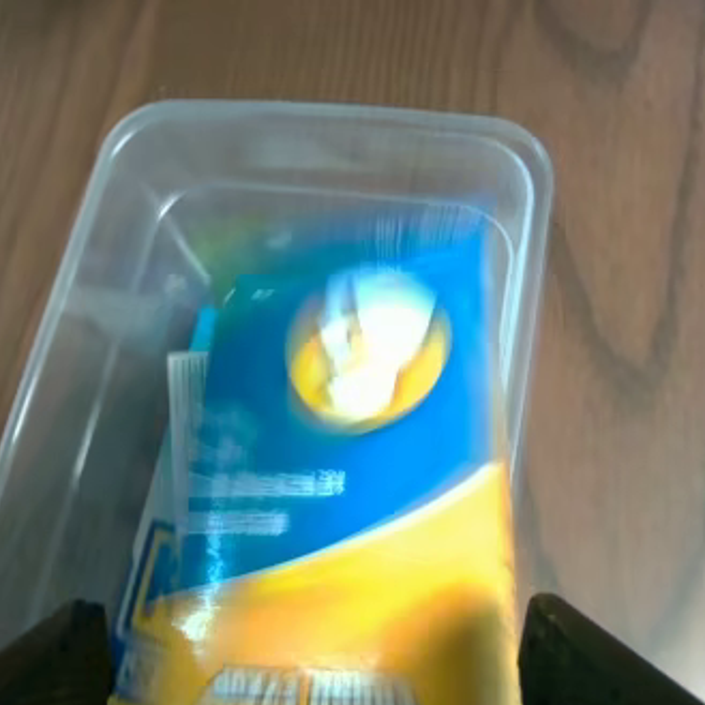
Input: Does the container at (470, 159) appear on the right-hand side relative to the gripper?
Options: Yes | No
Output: Yes
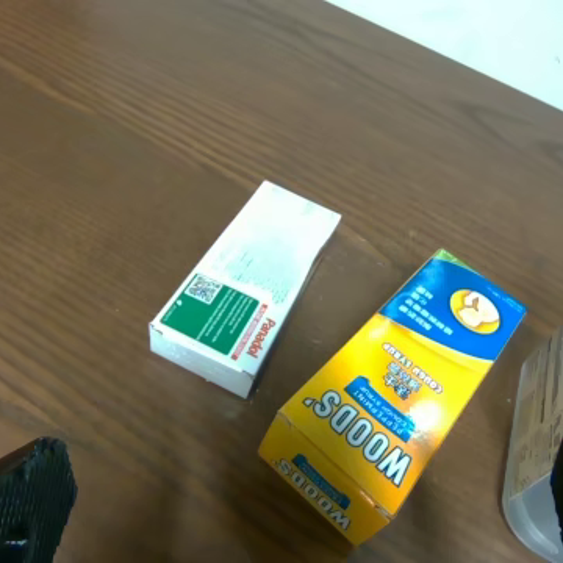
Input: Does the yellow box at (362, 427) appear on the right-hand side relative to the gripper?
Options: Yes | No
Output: Yes
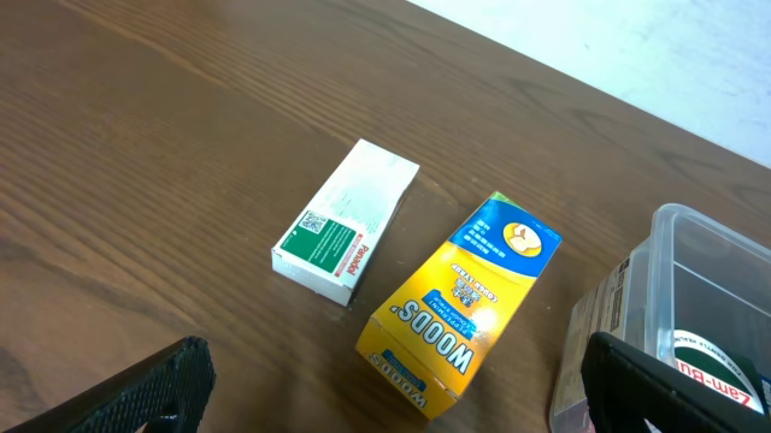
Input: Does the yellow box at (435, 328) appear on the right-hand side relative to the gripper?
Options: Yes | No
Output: Yes
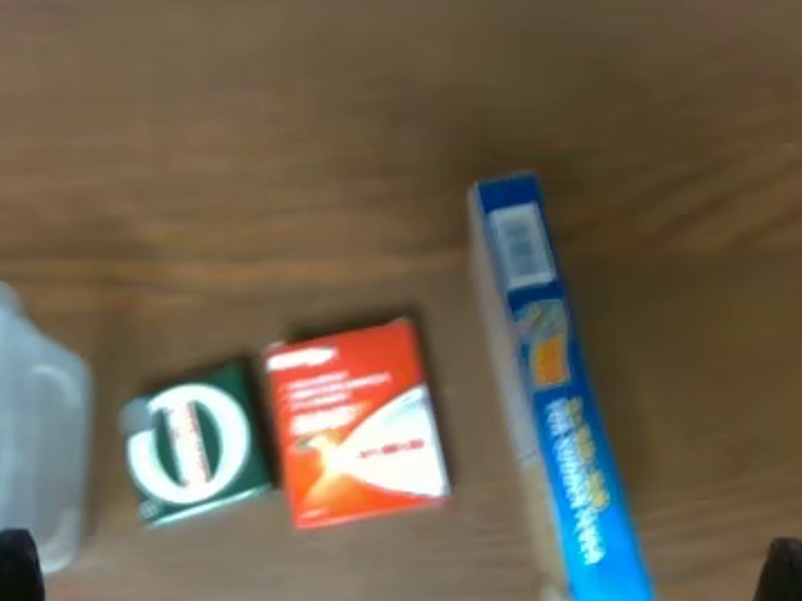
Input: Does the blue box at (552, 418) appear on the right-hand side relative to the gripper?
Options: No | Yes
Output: Yes
